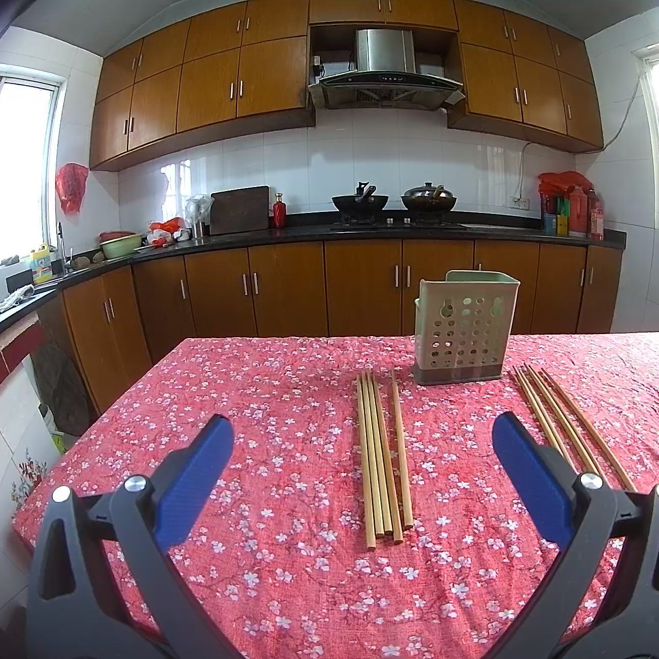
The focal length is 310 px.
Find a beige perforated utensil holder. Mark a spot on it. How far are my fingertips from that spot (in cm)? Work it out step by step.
Where the fingertips would meet: pixel (364, 412), depth ≈ 13.1 cm
Beige perforated utensil holder: pixel (466, 312), depth ≈ 37.0 cm
Ahead = object depth - fingertip depth = 37.0 - 13.1 = 23.9 cm
Right of the fingertips ≈ 12.5 cm
Down from the fingertips ≈ -5.8 cm
Total distance = sqrt(ahead^2 + right^2 + down^2) = sqrt(23.9^2 + 12.5^2 + (-5.8)^2) = 27.6 cm
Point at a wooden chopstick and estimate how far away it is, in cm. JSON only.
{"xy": [361, 408], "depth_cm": 35.3}
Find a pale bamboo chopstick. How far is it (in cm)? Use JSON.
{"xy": [395, 392], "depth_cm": 38.3}
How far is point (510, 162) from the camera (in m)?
1.791
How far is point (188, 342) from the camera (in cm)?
54.2
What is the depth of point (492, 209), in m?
1.907
